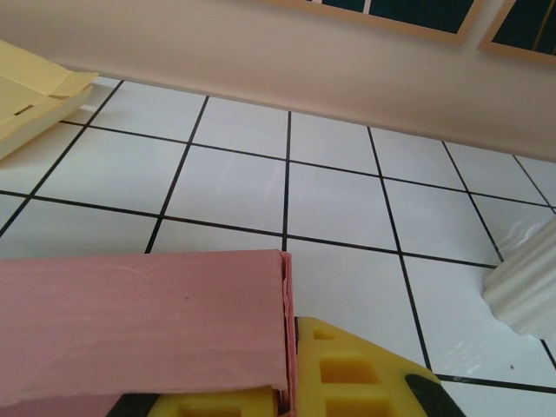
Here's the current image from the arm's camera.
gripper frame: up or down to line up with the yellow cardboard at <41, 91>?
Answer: Shift up.
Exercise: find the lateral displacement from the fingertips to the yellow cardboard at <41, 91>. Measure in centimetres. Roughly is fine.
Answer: For the yellow cardboard at <41, 91>: 24 cm left.
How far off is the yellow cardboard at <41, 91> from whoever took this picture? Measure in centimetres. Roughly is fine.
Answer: Maybe 34 cm.
